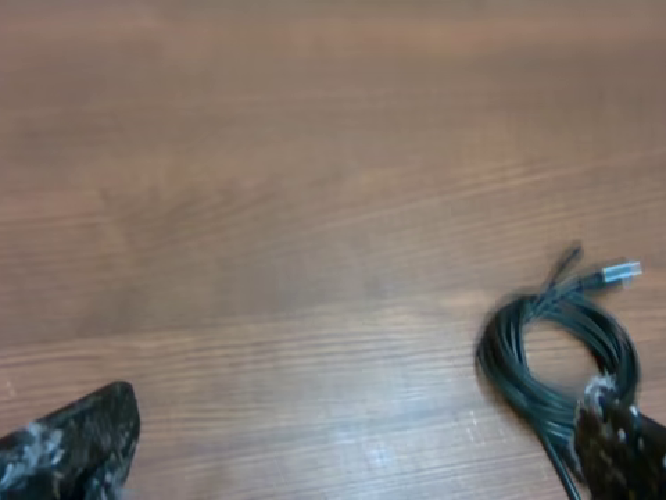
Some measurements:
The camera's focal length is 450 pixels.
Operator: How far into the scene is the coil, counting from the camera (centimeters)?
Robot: 29.8
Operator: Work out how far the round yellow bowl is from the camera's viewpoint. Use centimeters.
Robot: no round yellow bowl in this image
